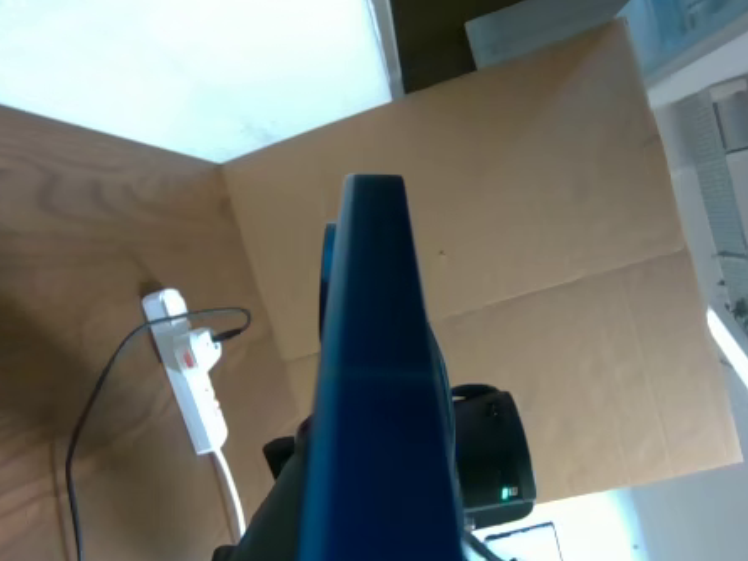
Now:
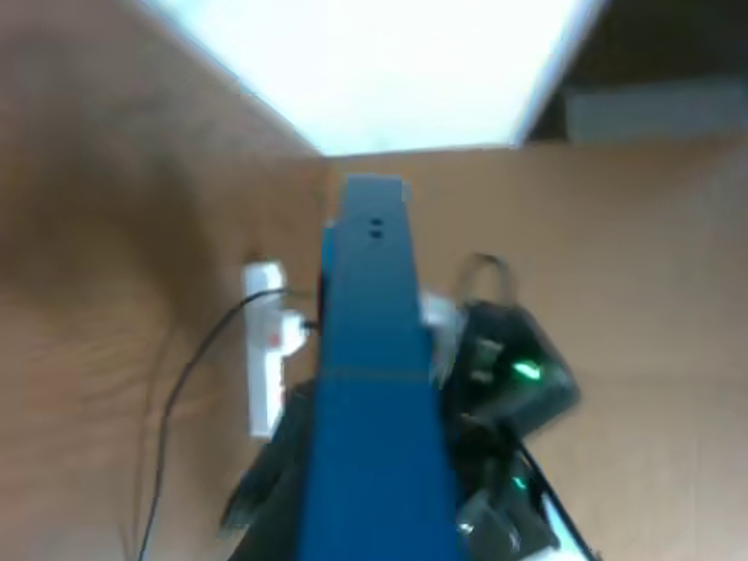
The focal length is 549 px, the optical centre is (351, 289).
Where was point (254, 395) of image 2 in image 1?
[188, 415]
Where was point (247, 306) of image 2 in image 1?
[153, 333]
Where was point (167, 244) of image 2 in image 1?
[29, 310]
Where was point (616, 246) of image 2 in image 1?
[513, 169]
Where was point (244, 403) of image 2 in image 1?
[181, 426]
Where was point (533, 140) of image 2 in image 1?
[414, 85]
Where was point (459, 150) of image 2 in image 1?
[342, 119]
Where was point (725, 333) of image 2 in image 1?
[636, 223]
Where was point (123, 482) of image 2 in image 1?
[39, 544]
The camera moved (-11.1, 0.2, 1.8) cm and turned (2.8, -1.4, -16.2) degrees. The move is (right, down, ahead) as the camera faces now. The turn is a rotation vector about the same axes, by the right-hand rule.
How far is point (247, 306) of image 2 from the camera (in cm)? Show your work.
Match in image 1: (153, 333)
Lens distortion: small
Without the rotation = (153, 333) rotated by (-2.8, 1.4, 16.2) degrees = (159, 304)
Parallax in x = 159 − 247 = -88 px
Pixels from centre = 159 − 351 = -192 px
Depth = (focal length × move right − pixels from centre × move ahead) / parallax = (549 × (-11.1) − (-192) × 1.8) / (-88) = (-6093.9 − (-345.6)) / (-88) = -5748.3 / (-88) = 65.3 cm
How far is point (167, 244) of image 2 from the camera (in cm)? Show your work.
Match in image 1: (29, 310)
Lens distortion: small
Without the rotation = (29, 310) rotated by (-2.8, 1.4, 16.2) degrees = (50, 248)
Parallax in x = 50 − 167 = -117 px
Pixels from centre = 50 − 351 = -301 px
Depth = (focal length × move right − pixels from centre × move ahead) / parallax = (549 × (-11.1) − (-301) × 1.8) / (-117) = (-6093.9 − (-541.8)) / (-117) = -5552.1 / (-117) = 47.5 cm
